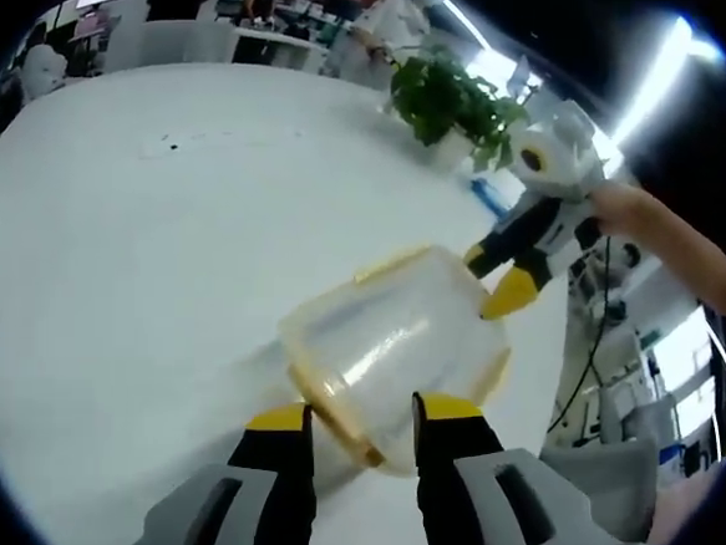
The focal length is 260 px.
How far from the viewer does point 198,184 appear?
0.766ft

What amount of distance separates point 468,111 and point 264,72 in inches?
24.34

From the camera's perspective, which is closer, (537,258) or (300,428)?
(300,428)

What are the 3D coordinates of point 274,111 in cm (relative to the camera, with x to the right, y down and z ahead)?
(-17.1, -31.4, 42.5)

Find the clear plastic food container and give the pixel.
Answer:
(392, 334)

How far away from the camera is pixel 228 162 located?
276 mm

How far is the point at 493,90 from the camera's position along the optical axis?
463 millimetres

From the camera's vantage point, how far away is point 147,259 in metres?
0.16

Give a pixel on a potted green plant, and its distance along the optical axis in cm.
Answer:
(455, 97), 44.3 cm

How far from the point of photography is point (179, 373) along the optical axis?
13.3cm

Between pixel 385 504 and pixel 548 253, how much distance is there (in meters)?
0.23

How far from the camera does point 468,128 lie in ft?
1.69

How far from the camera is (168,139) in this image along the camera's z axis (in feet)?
0.82

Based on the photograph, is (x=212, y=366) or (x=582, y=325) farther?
(x=582, y=325)

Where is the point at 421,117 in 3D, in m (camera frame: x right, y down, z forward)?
(0.137, -0.363, 0.533)

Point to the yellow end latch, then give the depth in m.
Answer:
(345, 428), 0.105 m

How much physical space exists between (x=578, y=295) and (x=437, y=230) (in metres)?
3.54

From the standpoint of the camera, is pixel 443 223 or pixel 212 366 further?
pixel 443 223

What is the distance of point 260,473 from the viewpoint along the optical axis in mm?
56

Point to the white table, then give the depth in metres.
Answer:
[142,265], 0.157 metres

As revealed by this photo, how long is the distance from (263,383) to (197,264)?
109mm
